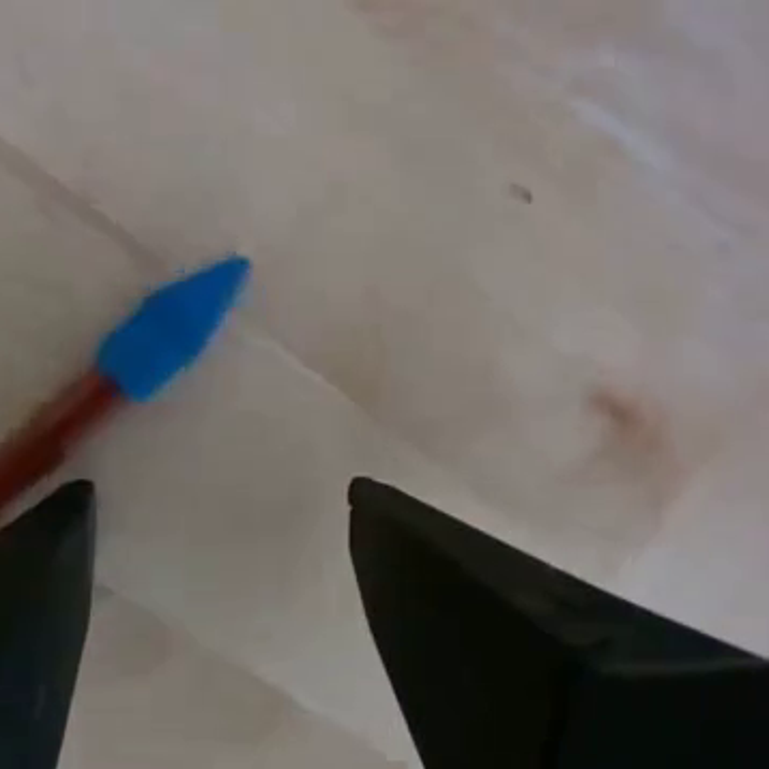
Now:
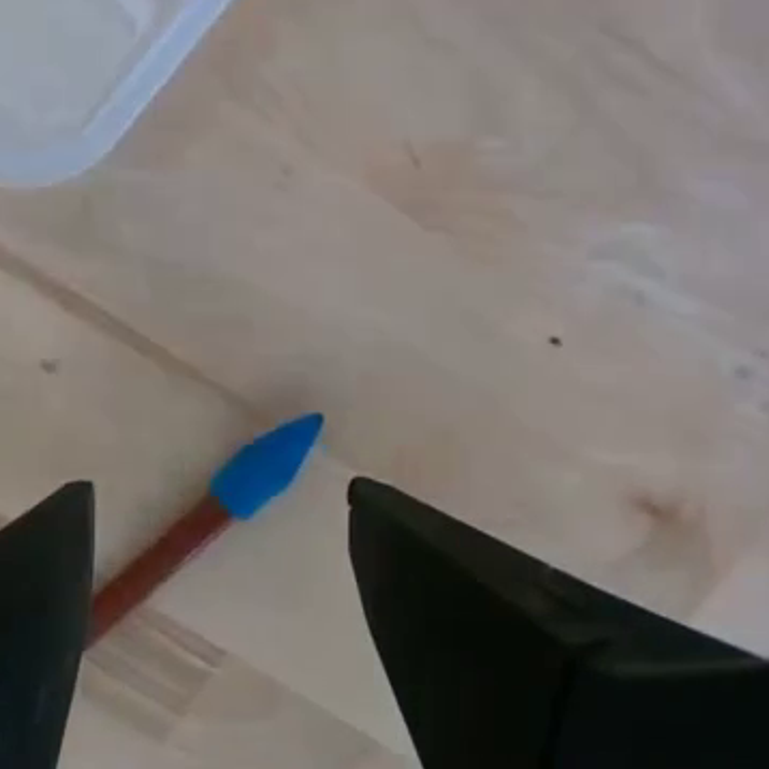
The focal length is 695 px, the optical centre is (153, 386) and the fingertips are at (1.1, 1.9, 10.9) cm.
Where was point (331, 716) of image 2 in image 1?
[238, 668]
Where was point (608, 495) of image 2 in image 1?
[567, 390]
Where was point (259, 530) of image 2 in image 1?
[158, 414]
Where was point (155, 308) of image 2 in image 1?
[22, 103]
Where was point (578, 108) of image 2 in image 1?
out of view
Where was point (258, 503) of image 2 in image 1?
[158, 381]
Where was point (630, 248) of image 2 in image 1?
[609, 84]
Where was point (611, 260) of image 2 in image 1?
[589, 97]
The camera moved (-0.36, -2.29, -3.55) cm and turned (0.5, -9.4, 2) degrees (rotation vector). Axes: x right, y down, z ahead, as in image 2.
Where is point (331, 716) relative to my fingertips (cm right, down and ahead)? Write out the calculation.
Same point in image 1: (238, 668)
Lens distortion: small
Corrected for the turn = (238, 668) rotated by (-0.5, 9.4, -2) degrees = (368, 680)
Disparity in x = 368 - 331 = 37 px
Pixels from centre = 368 - 153 = 215 px
Depth = (focal length · move right - pixels from centre · move ahead) / disparity = (695 · (-0.36) - 215 · (-3.55)) / 37 = (-250.2 - (-763.25)) / 37 = 513.05 / 37 = 13.9 cm
Right of the camera = (x - centre x) · depth / focal length = (331 - 153) · 13.9 / 695 = 3.6 cm
Down from the camera = (y - centre y) · depth / focal length = (716 - 386) · 13.9 / 695 = 6.6 cm
Offset = (right, down, depth) - fingertips = (3.6, 6.6, 13.9) - (1.1, 1.9, 10.9) = (2.5, 4.7, 3.0) cm
Is that point where the fingertips would close? no
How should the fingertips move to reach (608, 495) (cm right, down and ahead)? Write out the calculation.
Same point in image 1: (567, 390)
Lens distortion: small
Corrected for the turn = (567, 390) rotated by (-0.5, 9.4, -2) degrees = (740, 379)
Disparity in x = 740 - 608 = 132 px
Pixels from centre = 740 - 153 = 587 px
Depth = (focal length · move right - pixels from centre · move ahead) / disparity = (695 · (-0.36) - 587 · (-3.55)) / 132 = (-250.2 - (-2083.85)) / 132 = 1833.65 / 132 = 13.9 cm
Right of the camera = (x - centre x) · depth / focal length = (608 - 153) · 13.9 / 695 = 9.1 cm
Down from the camera = (y - centre y) · depth / focal length = (495 - 386) · 13.9 / 695 = 2.2 cm
Offset = (right, down, depth) - fingertips = (9.1, 2.2, 13.9) - (1.1, 1.9, 10.9) = (8.0, 0.3, 3.0) cm
Is that point where the fingertips would close? no
